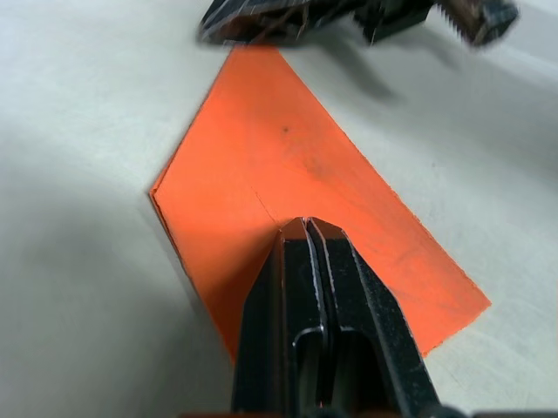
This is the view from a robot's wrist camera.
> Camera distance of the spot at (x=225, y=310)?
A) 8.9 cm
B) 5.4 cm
A)
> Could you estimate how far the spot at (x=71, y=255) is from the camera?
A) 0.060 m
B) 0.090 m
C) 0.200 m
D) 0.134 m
B)
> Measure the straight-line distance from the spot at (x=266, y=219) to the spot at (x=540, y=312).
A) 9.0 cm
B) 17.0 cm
A)
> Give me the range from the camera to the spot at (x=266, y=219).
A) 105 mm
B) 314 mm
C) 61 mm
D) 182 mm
A)
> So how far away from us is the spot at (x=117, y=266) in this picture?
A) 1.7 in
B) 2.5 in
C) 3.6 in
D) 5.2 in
C)
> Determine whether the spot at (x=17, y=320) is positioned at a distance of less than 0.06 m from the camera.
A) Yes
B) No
B)
